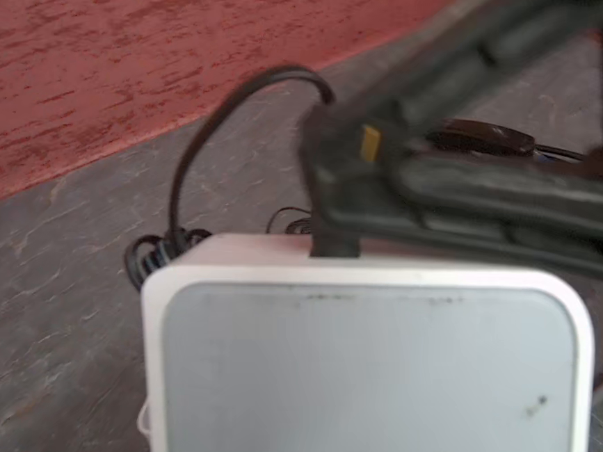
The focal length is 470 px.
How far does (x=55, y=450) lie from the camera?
0.323 m

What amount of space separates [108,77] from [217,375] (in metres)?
0.532

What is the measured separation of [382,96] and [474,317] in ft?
0.110

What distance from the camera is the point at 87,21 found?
1.641 ft

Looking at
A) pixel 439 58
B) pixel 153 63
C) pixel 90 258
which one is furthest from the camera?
pixel 153 63

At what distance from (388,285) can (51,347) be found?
14.69 inches

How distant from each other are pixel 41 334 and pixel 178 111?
301 mm

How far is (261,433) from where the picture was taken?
0.076 meters

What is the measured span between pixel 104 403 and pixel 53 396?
3.8 cm

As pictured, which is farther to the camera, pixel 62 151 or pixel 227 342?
pixel 62 151

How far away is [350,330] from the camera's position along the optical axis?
0.234 feet

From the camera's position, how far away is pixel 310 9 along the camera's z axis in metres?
0.620

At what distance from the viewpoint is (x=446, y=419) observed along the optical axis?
72mm

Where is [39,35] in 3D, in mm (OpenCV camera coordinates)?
(-251, -175, 486)

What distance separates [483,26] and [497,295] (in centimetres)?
3.6

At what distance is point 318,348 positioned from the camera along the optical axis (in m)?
0.073

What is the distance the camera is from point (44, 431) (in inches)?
13.15

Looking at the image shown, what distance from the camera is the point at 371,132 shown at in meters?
0.066

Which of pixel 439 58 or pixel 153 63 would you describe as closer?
pixel 439 58

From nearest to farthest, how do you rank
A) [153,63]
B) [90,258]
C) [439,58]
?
[439,58]
[90,258]
[153,63]

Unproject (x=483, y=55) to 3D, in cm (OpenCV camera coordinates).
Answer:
(2.5, -2.1, 5.9)

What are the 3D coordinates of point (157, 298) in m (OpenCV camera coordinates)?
(-0.021, 0.010, 0.076)
